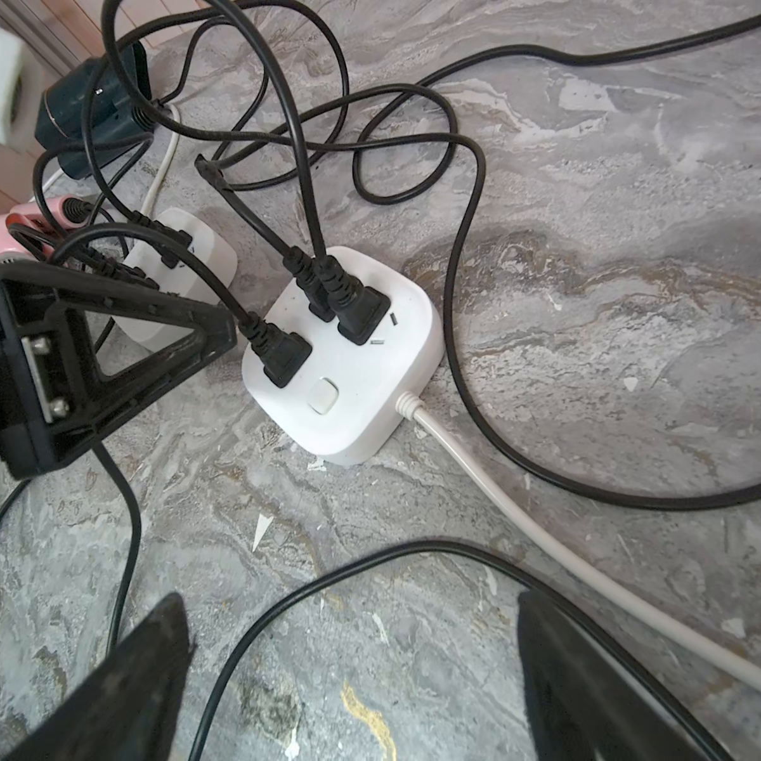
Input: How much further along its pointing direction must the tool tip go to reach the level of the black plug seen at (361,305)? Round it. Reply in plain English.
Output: Counting only the direction the gripper points, the black plug seen at (361,305) is ahead of the jaw tips by 14 cm.
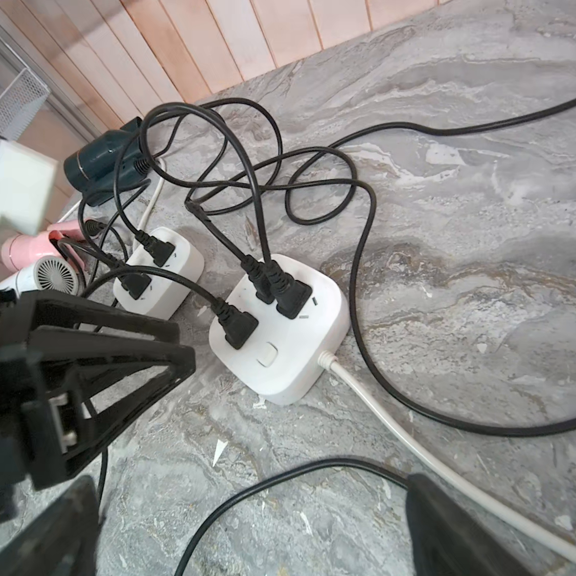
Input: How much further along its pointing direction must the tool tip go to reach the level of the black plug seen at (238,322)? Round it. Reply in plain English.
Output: Counting only the direction the gripper points, the black plug seen at (238,322) is ahead of the jaw tips by 17 cm.
